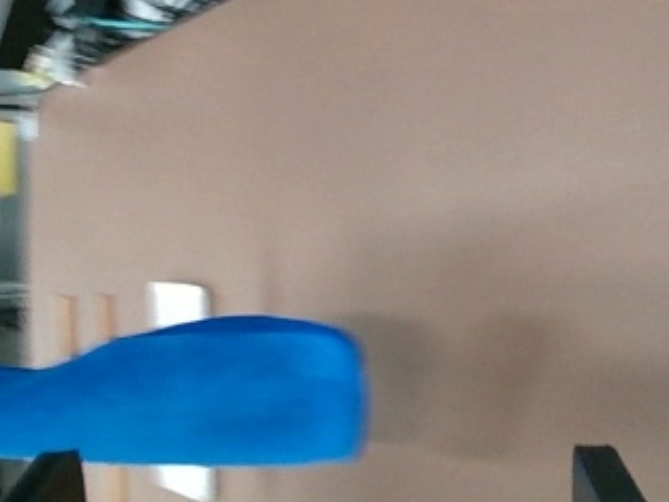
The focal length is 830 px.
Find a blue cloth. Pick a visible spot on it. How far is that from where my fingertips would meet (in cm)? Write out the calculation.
Where the fingertips would meet: pixel (329, 462), depth ≈ 16.4 cm
Blue cloth: pixel (229, 391), depth ≈ 51.8 cm
Forward = object depth − fingertip depth = 51.8 − 16.4 = 35.4 cm
Right of the fingertips ≈ -8.6 cm
Down from the fingertips ≈ 8.5 cm
Straight-line distance = √(forward² + right² + down²) = √(35.4² + (-8.6)² + 8.5²) = 37.4 cm
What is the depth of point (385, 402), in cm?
70.5
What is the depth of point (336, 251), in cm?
76.4
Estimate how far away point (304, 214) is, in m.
0.81
